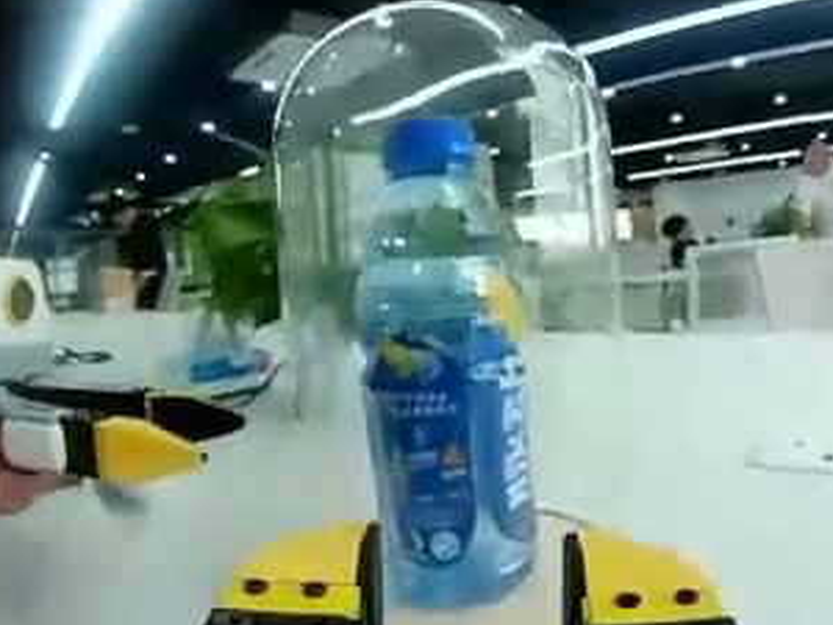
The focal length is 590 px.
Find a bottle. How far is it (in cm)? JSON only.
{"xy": [440, 315], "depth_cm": 21.8}
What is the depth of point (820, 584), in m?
0.21
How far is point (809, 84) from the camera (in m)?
4.91
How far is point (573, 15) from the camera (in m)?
3.79
